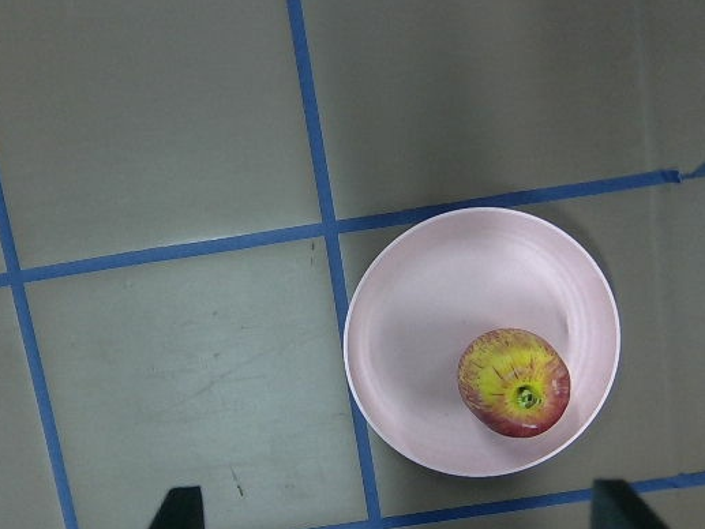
Range to the point at (x=87, y=225)?
Answer: 47.0 cm
At what distance from the camera does the point at (x=626, y=120) appear?
Answer: 46.1 cm
Kindly provide the distance between the point at (x=626, y=120) and the point at (x=252, y=164).
Answer: 27.4 cm
I want to know how far the point at (x=252, y=164) is from the camera.
Answer: 46.5 cm
What's the z-distance of the point at (x=255, y=227) from the camera?
Answer: 47.1 cm
Estimate the distance from the camera to the point at (x=551, y=374).
Answer: 41.3 cm
How far off is the point at (x=657, y=94) from whoever took this picture?
Answer: 45.9 cm
Guess how far the point at (x=167, y=218) is from the lens.
Answer: 47.0 cm
